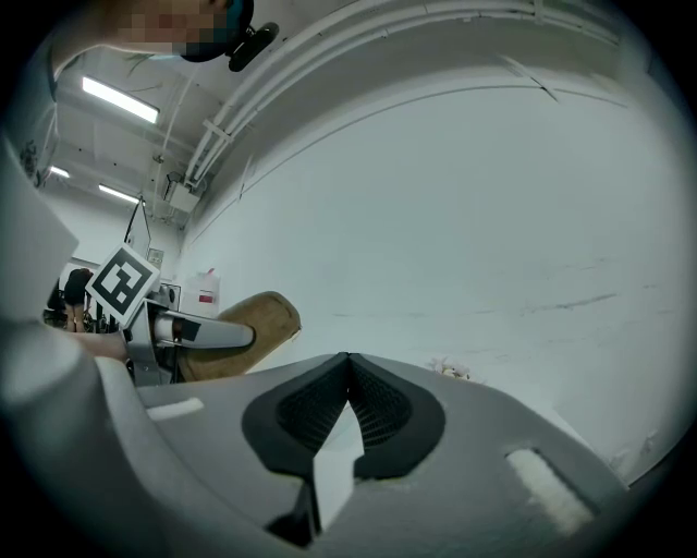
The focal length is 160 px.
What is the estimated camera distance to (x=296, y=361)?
65.2cm

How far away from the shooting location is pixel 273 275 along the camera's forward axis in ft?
2.738

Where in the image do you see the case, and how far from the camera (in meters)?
(272, 317), 0.201 meters

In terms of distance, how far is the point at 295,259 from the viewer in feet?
2.512

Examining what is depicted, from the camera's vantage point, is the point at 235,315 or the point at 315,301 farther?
the point at 315,301

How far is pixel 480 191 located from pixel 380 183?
1.213ft

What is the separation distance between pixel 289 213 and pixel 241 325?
0.845m

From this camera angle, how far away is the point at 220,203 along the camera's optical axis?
1.822 metres

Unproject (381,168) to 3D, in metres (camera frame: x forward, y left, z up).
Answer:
(0.620, -0.137, 0.450)

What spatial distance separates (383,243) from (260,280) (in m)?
0.731

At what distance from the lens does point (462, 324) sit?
39.3 cm

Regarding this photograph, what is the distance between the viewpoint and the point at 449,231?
0.454 m

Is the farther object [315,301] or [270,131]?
[270,131]

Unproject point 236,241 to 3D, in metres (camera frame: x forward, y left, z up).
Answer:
(1.190, 0.924, 0.275)

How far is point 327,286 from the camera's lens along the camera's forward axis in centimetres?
64.4

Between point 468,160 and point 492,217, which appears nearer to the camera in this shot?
point 492,217

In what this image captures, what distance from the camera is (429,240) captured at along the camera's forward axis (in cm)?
48.1

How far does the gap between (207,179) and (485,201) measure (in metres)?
3.910
